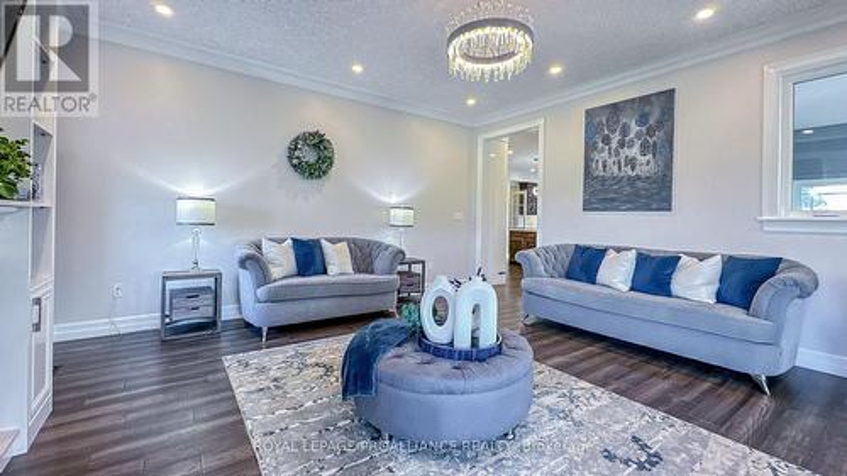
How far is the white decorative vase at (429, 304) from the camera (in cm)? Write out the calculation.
Endpoints: (440, 275), (436, 343)
Real size ≈ 38.5 cm
Apparent size = sqrt((440 - 436)^2 + (343 - 275)^2) = 68 px
Focal length ≈ 380 px
Depth = focal length * real size / apparent size = 380 * 38.5 / 68 = 215.1 cm
